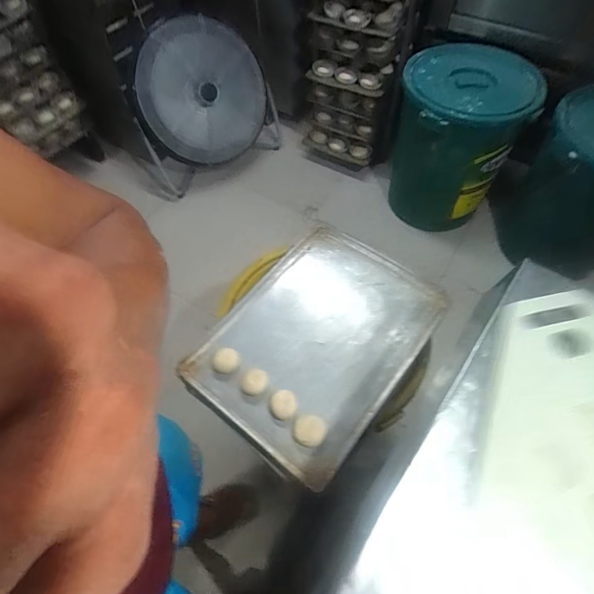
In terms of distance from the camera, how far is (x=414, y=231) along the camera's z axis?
1558 millimetres

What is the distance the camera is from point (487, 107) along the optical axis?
119.2 cm

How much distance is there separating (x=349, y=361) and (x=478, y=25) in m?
1.404

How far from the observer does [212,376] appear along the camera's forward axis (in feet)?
2.346

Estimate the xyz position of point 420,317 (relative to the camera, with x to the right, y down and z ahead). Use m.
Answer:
(0.241, 0.040, 0.778)

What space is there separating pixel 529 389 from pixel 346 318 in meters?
0.371

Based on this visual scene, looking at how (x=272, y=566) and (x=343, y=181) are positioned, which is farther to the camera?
(x=343, y=181)

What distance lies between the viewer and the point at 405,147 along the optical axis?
1.396 meters

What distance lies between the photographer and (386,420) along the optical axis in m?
0.721

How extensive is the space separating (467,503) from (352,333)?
39.1cm

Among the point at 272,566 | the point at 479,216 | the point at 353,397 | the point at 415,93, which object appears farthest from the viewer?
the point at 479,216

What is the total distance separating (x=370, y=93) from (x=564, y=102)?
0.604 metres

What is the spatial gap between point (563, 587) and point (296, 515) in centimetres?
82.5

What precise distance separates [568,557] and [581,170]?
1087 mm

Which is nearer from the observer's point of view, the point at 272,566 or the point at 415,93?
the point at 272,566

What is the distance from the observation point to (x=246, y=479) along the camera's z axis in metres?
1.148

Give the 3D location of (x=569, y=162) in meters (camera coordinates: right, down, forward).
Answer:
(0.764, -0.376, 1.114)

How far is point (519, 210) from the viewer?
1330 mm

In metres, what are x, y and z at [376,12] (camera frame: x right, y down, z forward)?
(0.246, -0.881, 1.230)

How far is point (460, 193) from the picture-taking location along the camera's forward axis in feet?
4.634

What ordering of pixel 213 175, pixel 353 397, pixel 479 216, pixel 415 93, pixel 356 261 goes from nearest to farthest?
pixel 353 397, pixel 356 261, pixel 415 93, pixel 479 216, pixel 213 175

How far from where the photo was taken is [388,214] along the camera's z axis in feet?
5.136

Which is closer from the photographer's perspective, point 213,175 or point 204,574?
point 204,574
